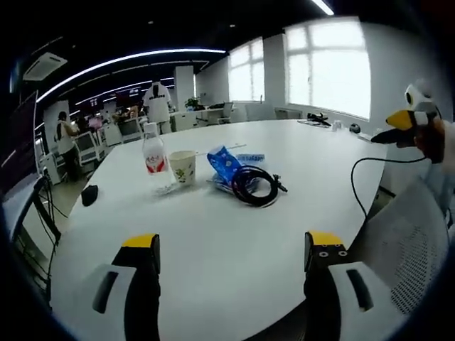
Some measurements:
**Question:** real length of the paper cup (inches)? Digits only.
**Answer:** 4

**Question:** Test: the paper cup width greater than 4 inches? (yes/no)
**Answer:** no

